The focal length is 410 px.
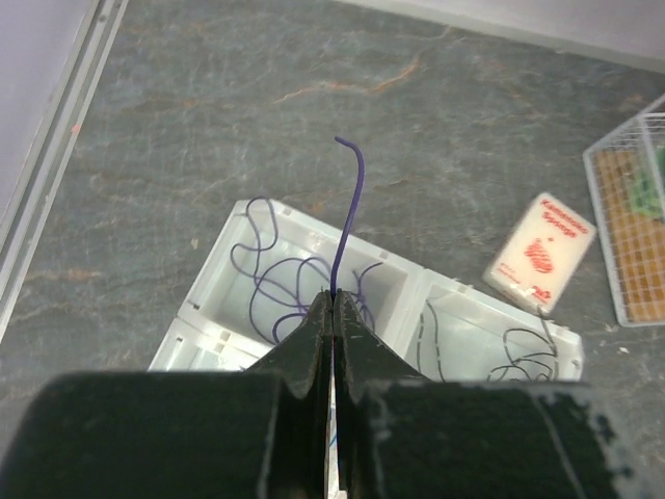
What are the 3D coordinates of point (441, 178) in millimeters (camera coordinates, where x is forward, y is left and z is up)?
(444, -111, 79)

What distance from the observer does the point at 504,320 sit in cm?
34.7

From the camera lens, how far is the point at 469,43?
489mm

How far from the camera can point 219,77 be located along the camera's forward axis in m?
0.452

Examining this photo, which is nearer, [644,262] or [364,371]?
[364,371]

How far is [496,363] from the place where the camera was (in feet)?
1.300

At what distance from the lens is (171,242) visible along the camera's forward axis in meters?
0.405

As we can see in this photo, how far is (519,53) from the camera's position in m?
0.491

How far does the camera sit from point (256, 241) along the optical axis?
395mm

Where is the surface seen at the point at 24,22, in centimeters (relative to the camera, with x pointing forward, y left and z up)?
(41.9, 32.6, 23.7)

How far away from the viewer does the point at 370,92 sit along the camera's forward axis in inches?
18.21

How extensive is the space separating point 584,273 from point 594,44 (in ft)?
0.971

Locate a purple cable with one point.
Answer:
(350, 213)

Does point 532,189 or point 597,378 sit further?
point 532,189

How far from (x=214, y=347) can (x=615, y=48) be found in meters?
0.581

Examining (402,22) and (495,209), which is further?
(402,22)

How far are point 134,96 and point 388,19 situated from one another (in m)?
0.306

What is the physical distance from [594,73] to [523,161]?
16.2cm
